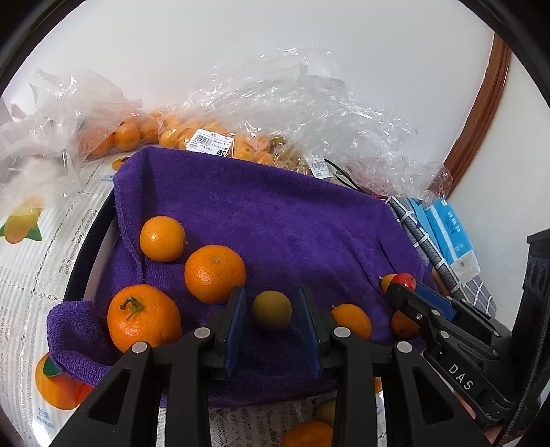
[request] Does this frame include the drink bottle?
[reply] No.
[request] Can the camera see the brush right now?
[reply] No.
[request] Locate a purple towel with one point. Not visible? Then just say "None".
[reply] 275,213
